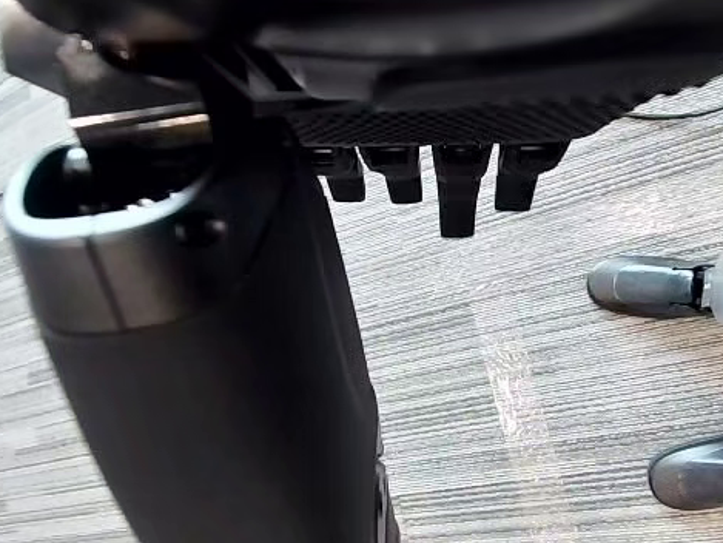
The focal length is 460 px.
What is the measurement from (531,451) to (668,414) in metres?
0.16

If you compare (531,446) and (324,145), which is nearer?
(324,145)

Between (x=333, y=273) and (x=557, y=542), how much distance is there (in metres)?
0.61

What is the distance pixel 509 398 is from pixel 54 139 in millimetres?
911

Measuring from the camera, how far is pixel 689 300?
1.489 feet

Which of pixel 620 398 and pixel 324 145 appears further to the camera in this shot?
pixel 620 398

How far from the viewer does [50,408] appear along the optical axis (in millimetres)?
883

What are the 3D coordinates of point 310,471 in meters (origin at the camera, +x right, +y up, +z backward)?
(-0.006, -0.026, -0.062)

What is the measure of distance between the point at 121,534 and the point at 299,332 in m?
0.93

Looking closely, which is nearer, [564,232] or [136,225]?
[136,225]

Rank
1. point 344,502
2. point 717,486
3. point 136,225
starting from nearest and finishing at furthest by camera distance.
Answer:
point 136,225
point 344,502
point 717,486

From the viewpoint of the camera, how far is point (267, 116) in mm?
62

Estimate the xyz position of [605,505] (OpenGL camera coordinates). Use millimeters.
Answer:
(279, -268, -515)

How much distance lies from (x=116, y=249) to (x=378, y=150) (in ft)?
0.24

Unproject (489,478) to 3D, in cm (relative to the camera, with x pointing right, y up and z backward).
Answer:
(15.9, -25.6, -56.8)

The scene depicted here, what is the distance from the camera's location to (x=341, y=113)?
69 mm

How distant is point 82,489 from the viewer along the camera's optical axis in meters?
0.84

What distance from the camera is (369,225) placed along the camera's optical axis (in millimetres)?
649

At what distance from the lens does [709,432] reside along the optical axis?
1.560 feet

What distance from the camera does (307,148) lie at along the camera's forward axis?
0.251ft

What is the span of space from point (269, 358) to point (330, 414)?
0.051 feet

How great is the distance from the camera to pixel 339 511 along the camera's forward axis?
0.226 feet

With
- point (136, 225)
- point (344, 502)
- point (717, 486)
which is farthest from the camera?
point (717, 486)
